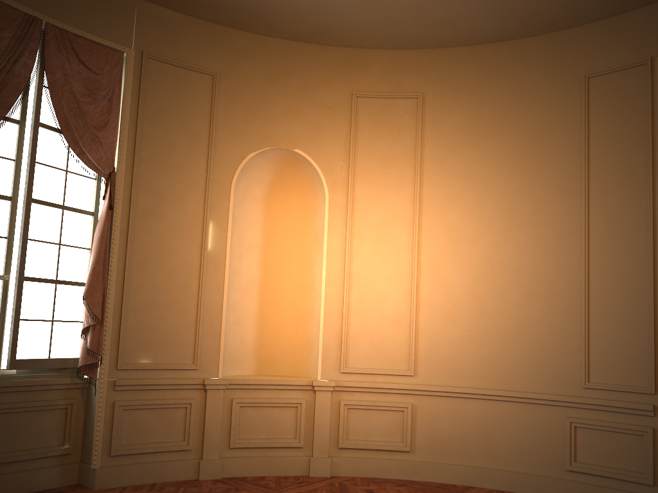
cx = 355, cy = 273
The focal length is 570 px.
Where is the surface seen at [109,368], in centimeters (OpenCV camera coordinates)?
(-206, 80, 478)

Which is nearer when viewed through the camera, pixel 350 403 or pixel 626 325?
pixel 626 325

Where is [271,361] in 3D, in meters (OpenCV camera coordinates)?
(-0.86, 0.92, 5.86)

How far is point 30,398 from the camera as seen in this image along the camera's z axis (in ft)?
14.9

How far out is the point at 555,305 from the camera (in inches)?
201

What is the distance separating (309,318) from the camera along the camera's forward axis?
228 inches

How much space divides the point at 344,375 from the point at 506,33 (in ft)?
11.9

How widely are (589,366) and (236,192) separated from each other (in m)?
3.64

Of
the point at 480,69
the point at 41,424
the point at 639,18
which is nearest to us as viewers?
the point at 41,424

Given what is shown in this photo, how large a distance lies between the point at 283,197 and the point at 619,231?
325 cm

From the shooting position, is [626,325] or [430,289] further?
[430,289]

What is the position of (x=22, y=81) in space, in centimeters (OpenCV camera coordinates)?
(-256, -147, 438)

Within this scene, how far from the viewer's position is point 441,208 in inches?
220

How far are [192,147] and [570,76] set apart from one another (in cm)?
356

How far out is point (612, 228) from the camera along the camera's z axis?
4.91 metres

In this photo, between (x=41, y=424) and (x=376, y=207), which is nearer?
(x=41, y=424)

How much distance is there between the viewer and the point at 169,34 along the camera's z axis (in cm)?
525

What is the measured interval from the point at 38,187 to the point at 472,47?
4.18 meters

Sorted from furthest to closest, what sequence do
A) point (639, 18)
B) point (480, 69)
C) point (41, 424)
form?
point (480, 69), point (639, 18), point (41, 424)

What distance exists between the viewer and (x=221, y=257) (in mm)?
5340

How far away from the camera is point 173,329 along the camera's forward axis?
16.7 ft

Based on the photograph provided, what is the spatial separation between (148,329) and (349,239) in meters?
2.04

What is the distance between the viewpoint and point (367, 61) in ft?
19.1
